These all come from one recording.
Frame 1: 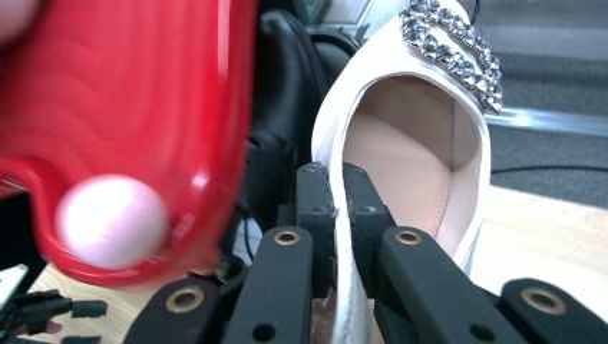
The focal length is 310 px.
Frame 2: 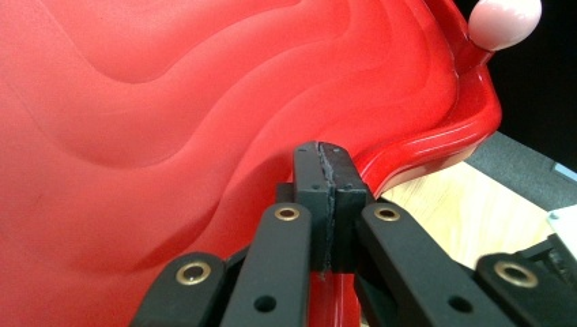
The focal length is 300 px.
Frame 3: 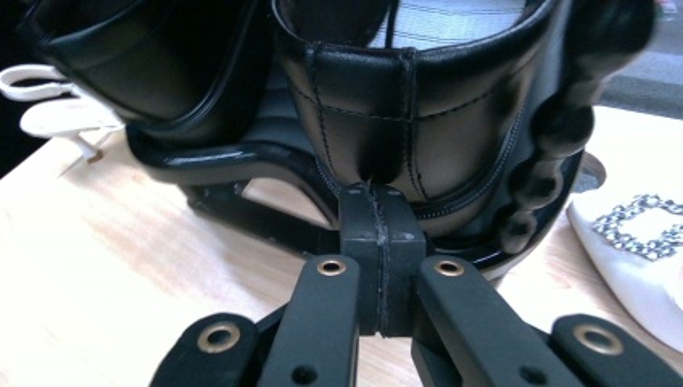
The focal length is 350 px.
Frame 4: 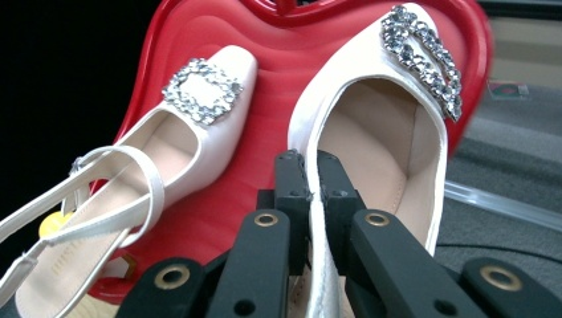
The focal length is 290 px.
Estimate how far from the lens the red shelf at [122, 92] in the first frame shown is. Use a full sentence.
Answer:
Measured from the camera, the red shelf at [122, 92] in the first frame shown is 16.1 cm away.
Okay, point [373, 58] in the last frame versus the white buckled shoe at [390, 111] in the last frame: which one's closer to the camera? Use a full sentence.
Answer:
Checking point [373, 58] in the last frame against the white buckled shoe at [390, 111] in the last frame, the one with less depth is point [373, 58] in the last frame.
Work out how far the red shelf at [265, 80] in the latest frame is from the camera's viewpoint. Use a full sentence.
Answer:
The range from the camera to the red shelf at [265, 80] in the latest frame is 22.7 cm.
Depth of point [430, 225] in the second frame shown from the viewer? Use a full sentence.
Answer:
Point [430, 225] in the second frame shown is at a depth of 47.0 cm.
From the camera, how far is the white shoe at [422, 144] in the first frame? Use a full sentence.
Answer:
Measured from the camera, the white shoe at [422, 144] in the first frame is 16.1 cm away.
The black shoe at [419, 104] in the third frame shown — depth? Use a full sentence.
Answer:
The black shoe at [419, 104] in the third frame shown is at a depth of 7.7 cm.
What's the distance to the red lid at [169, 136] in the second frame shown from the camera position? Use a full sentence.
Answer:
The red lid at [169, 136] in the second frame shown has a depth from the camera of 10.0 cm.
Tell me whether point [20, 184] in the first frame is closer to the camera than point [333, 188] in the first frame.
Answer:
no
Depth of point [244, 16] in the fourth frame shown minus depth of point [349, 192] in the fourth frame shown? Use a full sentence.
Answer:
Relative to the camera, point [244, 16] in the fourth frame shown is deeper than point [349, 192] in the fourth frame shown by 15.7 cm.
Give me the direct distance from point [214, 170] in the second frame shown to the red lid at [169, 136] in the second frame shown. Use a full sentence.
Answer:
The actual distance between point [214, 170] in the second frame shown and the red lid at [169, 136] in the second frame shown is close to 1.9 cm.
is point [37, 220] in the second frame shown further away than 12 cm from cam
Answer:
no
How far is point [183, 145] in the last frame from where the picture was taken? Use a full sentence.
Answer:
The picture puts point [183, 145] in the last frame at a depth of 22.7 cm.
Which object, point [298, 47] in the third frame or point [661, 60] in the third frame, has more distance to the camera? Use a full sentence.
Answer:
In terms of distance to the camera, between point [298, 47] in the third frame and point [661, 60] in the third frame the larger belongs to point [661, 60] in the third frame.
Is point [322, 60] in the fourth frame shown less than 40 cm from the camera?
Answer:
yes
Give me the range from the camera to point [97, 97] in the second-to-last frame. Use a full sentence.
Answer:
Looking through the camera, point [97, 97] in the second-to-last frame is about 16.5 cm away.
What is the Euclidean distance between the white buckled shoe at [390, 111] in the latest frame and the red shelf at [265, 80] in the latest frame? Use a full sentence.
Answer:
The direct distance between the white buckled shoe at [390, 111] in the latest frame and the red shelf at [265, 80] in the latest frame works out to 10.6 cm.
